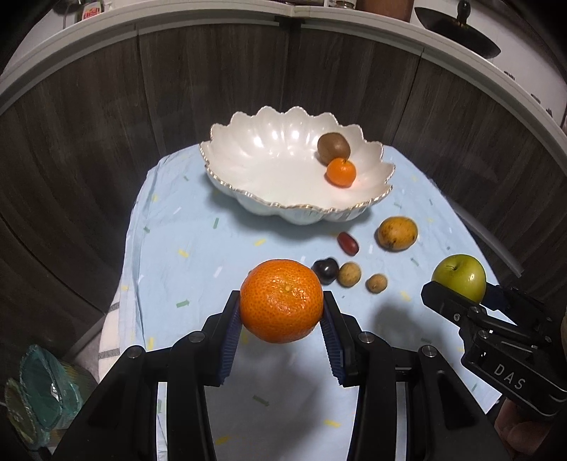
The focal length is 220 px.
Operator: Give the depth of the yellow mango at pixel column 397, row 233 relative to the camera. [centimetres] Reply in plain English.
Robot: The z-distance from the camera to the yellow mango at pixel column 397, row 233 is 25.1 cm.
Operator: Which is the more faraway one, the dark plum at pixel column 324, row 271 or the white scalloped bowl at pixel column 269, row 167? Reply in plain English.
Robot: Looking at the dark plum at pixel column 324, row 271 and the white scalloped bowl at pixel column 269, row 167, the one further back is the white scalloped bowl.
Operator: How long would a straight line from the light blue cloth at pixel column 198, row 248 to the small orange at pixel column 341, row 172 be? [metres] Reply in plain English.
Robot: As the crow flies, the light blue cloth at pixel column 198, row 248 to the small orange at pixel column 341, row 172 is 0.229 m.
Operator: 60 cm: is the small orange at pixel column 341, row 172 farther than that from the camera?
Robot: no
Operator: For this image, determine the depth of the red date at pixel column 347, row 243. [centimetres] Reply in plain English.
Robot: The z-distance from the camera to the red date at pixel column 347, row 243 is 25.9 cm.
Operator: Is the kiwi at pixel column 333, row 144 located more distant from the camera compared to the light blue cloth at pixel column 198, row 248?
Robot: yes
